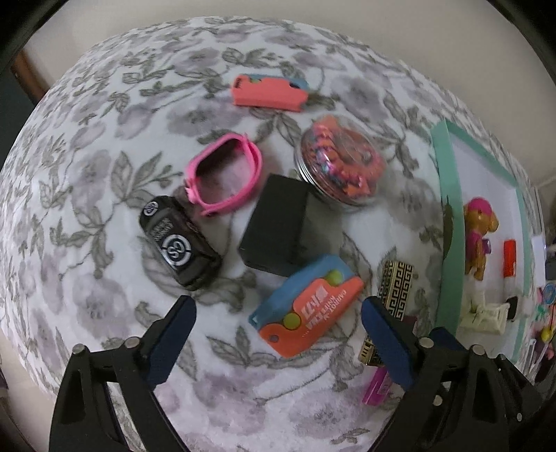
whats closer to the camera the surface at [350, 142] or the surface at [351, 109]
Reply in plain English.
That's the surface at [350, 142].
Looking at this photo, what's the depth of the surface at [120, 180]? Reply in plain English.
About 15 cm.
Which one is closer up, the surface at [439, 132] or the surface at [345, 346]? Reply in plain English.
The surface at [345, 346] is nearer.
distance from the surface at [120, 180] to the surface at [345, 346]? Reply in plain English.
Just about 23 cm.
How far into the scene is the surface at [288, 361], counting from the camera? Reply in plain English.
Estimated at 13 cm.
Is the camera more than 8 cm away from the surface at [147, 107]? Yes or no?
yes
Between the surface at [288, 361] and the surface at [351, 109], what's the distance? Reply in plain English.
Straight line: 24 cm.
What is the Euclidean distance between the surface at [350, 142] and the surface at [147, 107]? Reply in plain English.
Looks like 21 cm.
